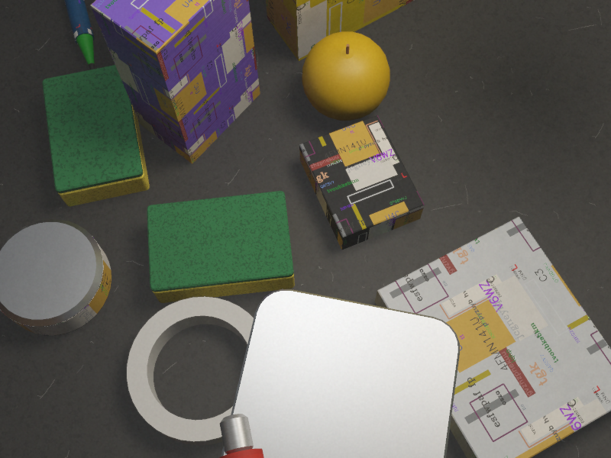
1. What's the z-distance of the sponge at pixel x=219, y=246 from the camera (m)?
0.59
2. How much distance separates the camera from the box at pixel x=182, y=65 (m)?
0.54
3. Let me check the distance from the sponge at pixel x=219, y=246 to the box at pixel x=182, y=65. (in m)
0.14
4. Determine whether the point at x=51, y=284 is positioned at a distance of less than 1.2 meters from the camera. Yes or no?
Yes.
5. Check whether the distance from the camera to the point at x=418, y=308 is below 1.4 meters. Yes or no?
Yes.
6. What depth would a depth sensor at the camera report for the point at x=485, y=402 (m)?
0.55
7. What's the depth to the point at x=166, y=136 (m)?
0.64
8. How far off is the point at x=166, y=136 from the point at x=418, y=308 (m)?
0.25
